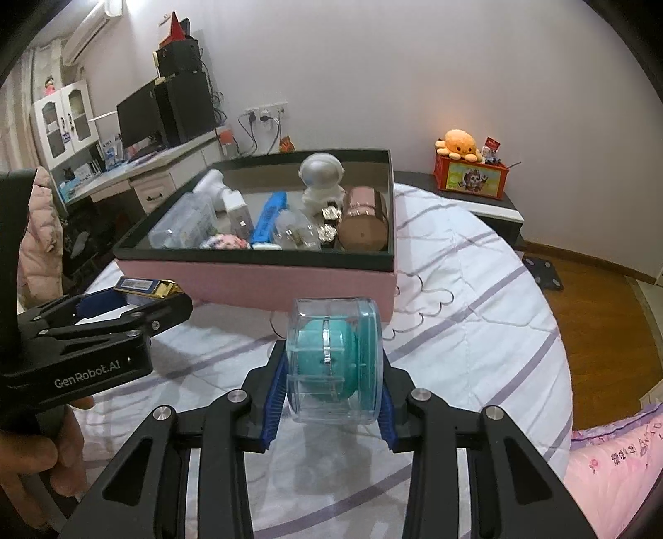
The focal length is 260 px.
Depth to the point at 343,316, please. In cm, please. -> 9.9 centimetres.
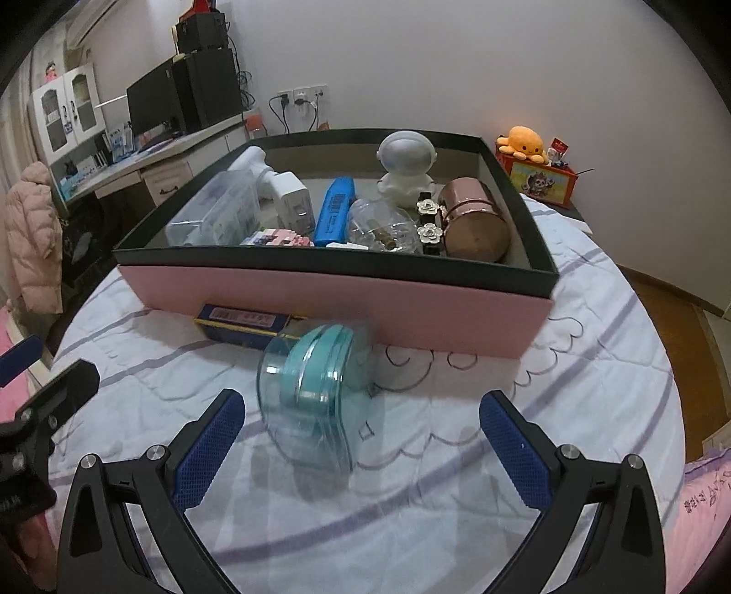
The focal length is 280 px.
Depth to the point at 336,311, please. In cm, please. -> 13.8 centimetres.
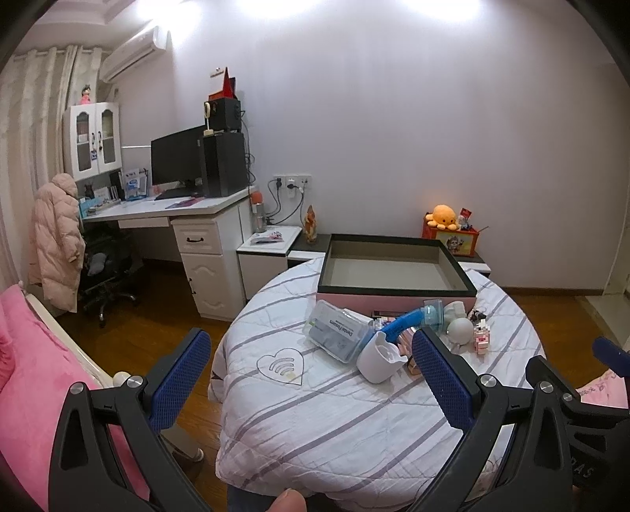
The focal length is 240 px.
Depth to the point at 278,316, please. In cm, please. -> 40.5 centimetres.
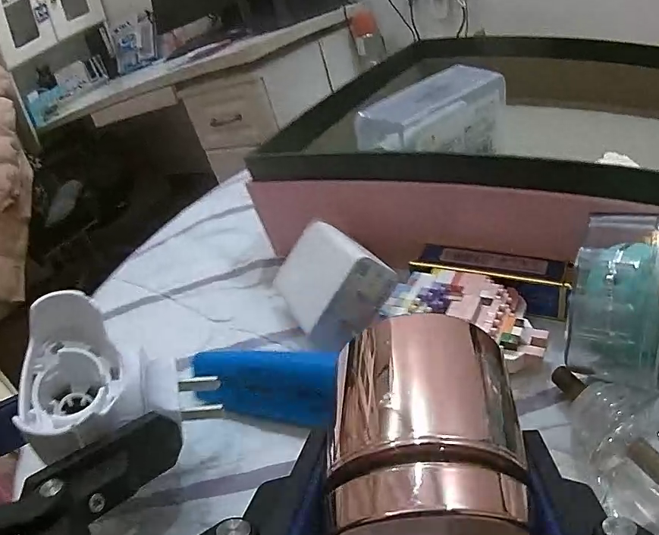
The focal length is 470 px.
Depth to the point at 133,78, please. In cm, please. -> 153.8 centimetres.
